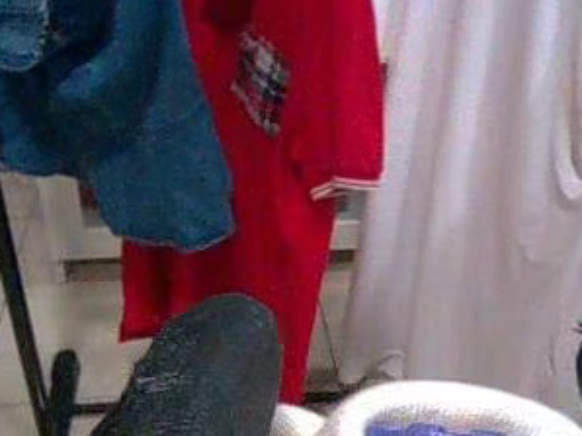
Depth comparison of the spot at 163,302 and the spot at 22,90: the farther is the spot at 163,302.
Between the spot at 190,186 and the spot at 399,325, the one that lies farther from the camera is the spot at 399,325.
The distance between the lens and the spot at 522,290 is 91.4 cm.
The spot at 182,245 lies at roughly 81.7 cm from the camera.
The distance from the camera to the spot at 180,284 comes out to 97.5 cm.
